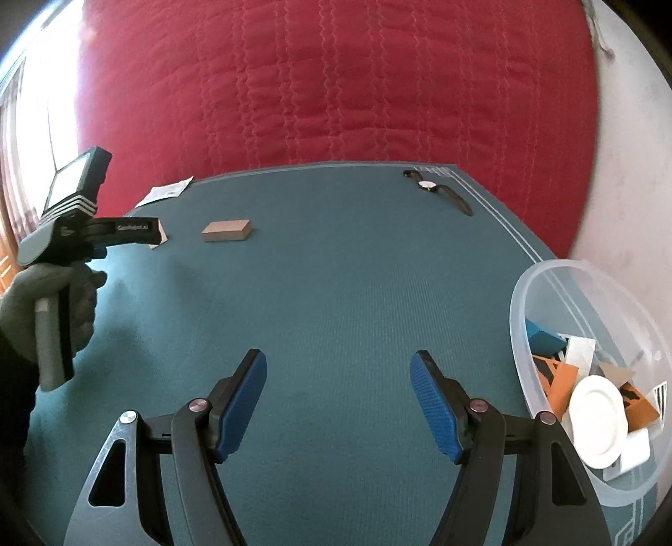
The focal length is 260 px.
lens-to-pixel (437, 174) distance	45.6 centimeters.
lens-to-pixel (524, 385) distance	10.2 centimeters.
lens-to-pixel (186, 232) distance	32.6 centimeters.
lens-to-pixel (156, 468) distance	5.2 centimeters.
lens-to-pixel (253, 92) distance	43.7 centimeters.
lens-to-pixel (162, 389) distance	14.2 centimeters.
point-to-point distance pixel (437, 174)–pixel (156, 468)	55.4 centimeters.
